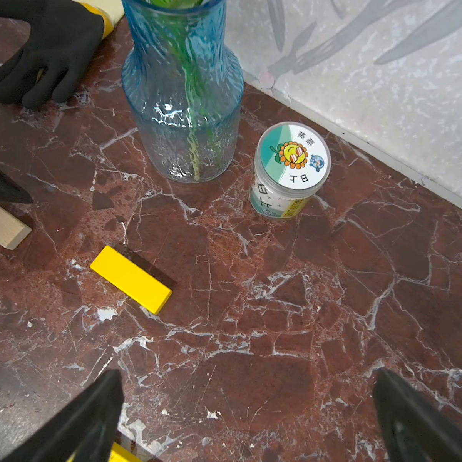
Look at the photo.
The yellow block at <118, 270> is located 25 cm from the end effector's fingertips.
